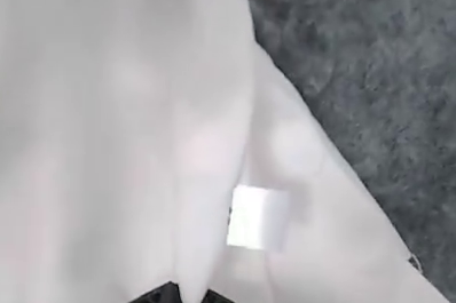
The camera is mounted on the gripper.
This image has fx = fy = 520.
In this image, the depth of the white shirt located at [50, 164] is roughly 0.136 m.
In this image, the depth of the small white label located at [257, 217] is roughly 0.142 m.
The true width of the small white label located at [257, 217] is 0.016 m.
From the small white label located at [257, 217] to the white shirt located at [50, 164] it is 0.057 m.
